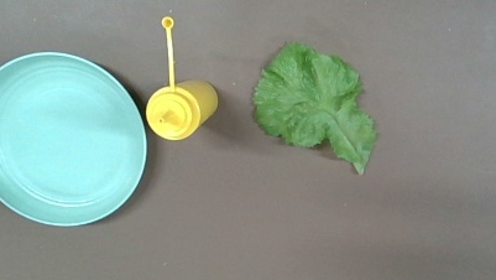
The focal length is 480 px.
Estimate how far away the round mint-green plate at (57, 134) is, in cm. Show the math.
True span ≈ 20.0 cm
Opposite edges: (19, 214), (94, 64)
Apparent span = sqrt((94 - 19)^2 + (214 - 64)^2) = 168 px
Depth = focal length * true span / apparent span = 480 * 20.0 / 168 = 57.1 cm
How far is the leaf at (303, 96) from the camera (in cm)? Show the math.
True span ≈ 13.8 cm
Opposite edges: (261, 79), (373, 125)
Apparent span = sqrt((373 - 261)^2 + (125 - 79)^2) = 121 px
Depth = focal length * true span / apparent span = 480 * 13.8 / 121 = 54.7 cm
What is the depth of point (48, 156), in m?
0.56
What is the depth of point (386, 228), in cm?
58.8
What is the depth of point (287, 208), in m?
0.58
